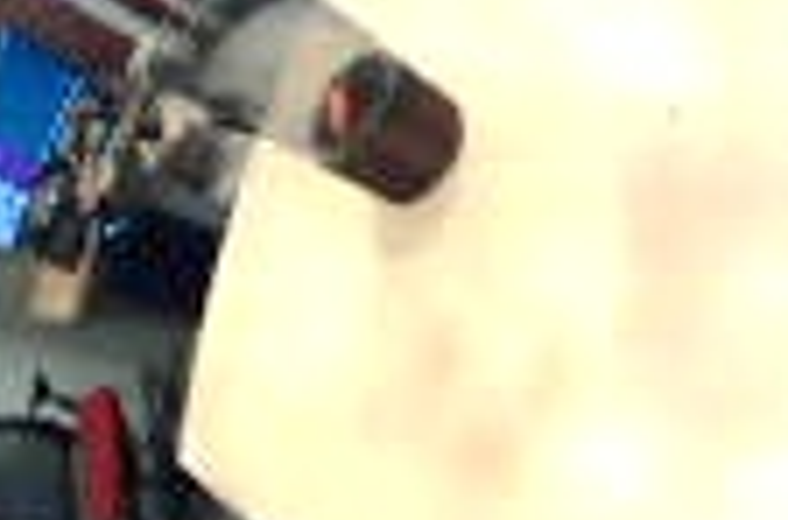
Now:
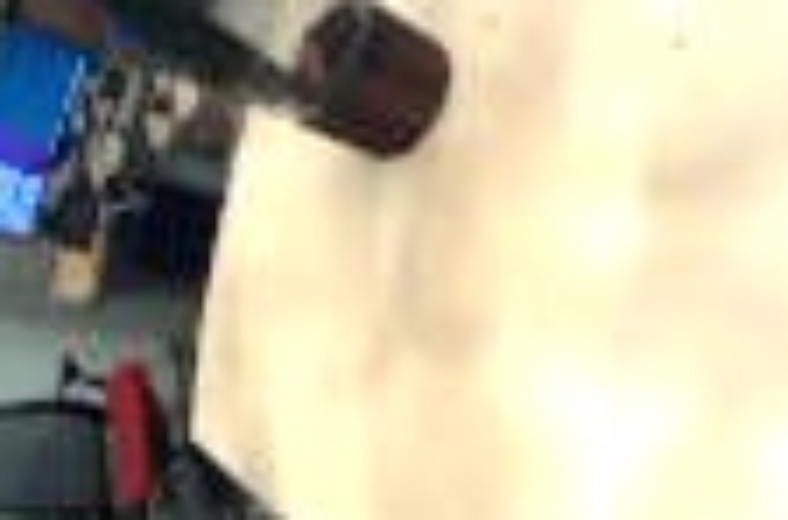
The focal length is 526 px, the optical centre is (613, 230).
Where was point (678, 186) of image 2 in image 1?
[668, 249]
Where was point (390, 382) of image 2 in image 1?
[391, 419]
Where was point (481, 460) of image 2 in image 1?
[479, 494]
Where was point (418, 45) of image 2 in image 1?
[437, 102]
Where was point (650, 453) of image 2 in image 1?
[638, 489]
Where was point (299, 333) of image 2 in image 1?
[299, 367]
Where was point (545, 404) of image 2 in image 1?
[541, 443]
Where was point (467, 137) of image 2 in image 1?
[472, 190]
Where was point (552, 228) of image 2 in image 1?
[553, 282]
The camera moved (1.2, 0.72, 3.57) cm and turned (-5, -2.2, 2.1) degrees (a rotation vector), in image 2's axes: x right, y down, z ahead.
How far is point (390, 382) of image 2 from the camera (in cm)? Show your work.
Same point in image 1: (391, 419)
Lens distortion: too large to triangulate
Depth by eye ~ 38.7 cm
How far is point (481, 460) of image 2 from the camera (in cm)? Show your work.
Same point in image 1: (479, 494)
Lens distortion: too large to triangulate
Depth by eye ~ 33.1 cm
